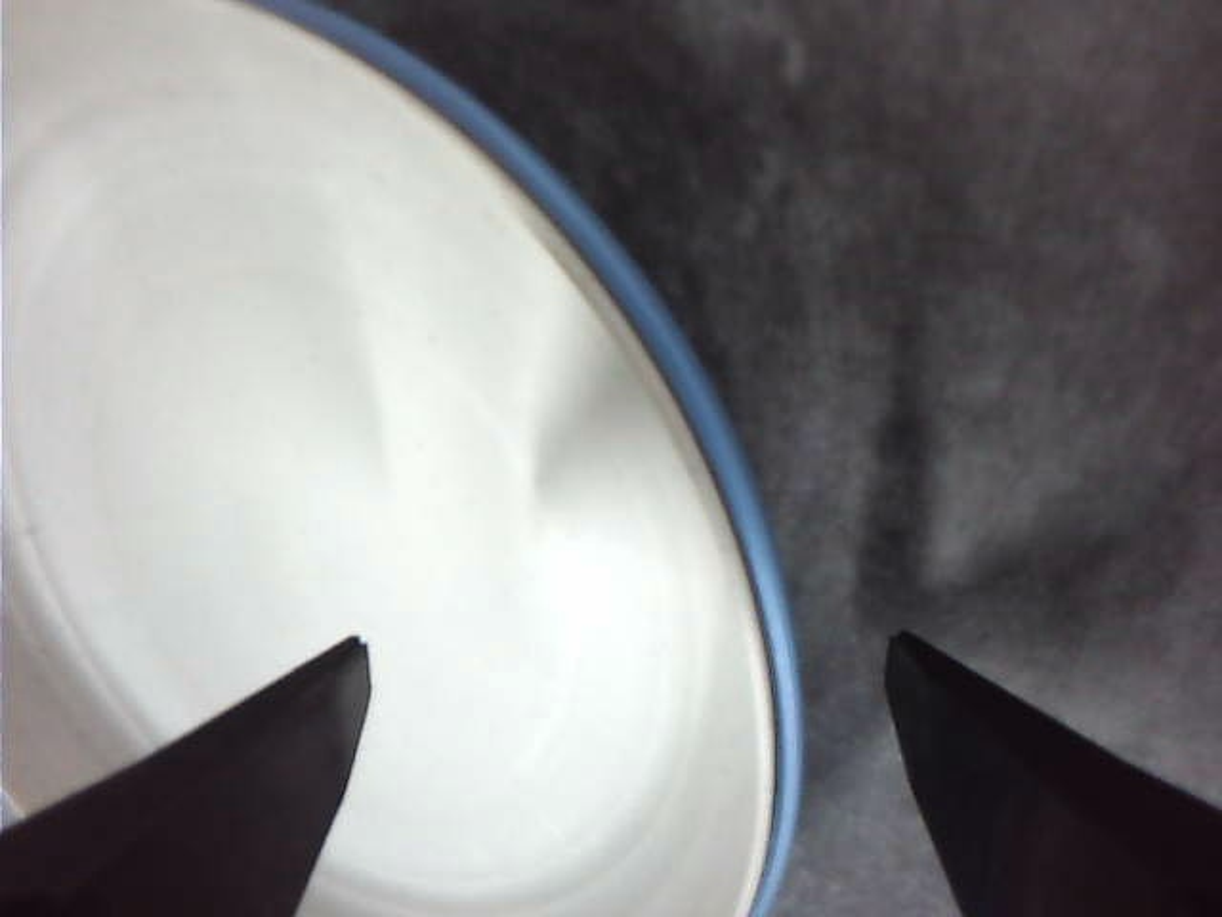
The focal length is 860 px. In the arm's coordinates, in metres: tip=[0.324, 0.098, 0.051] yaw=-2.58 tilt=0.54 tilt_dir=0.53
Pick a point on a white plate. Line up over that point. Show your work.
White plate: at (329, 396)
Spot straight below the gripper: (698, 600)
Offset right in the picture ≈ -0.076 m
Offset up in the picture ≈ 0.024 m
Picture right, in the arm's axes = (cos(yaw), sin(yaw)) = (cos(-2.58), sin(-2.58)) = (-0.846, -0.533)
Picture up, in the arm's axes = (-sin(yaw), cos(yaw)) = (0.533, -0.846)
Move = offset right × picture right + offset up × picture up = -0.076 × (-0.846, -0.533) + 0.024 × (0.533, -0.846) = (0.077, 0.020) m
Target = tip + move = (0.324, 0.098) + (0.077, 0.020) = (0.401, 0.118) m
Distance to move = √(0.077² + 0.020²) = 0.080 m
Lined up to begin with (within 0.02 m)? 0.080 ≥ 0.02, so no
